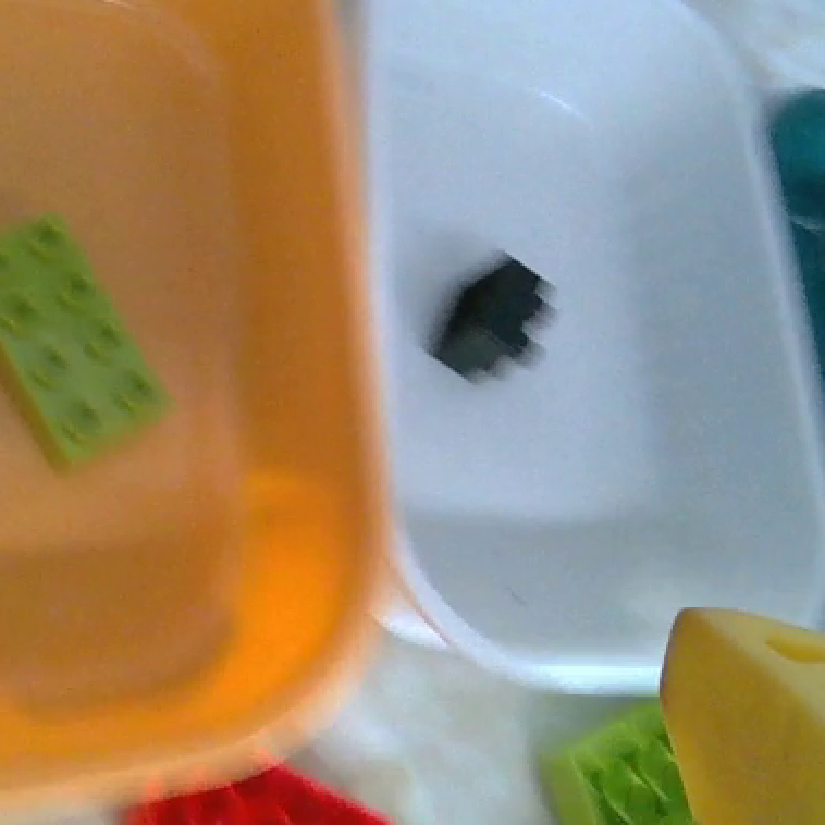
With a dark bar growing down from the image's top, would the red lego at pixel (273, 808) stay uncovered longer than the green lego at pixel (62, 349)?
yes

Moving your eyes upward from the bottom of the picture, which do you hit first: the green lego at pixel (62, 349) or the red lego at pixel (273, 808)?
the red lego

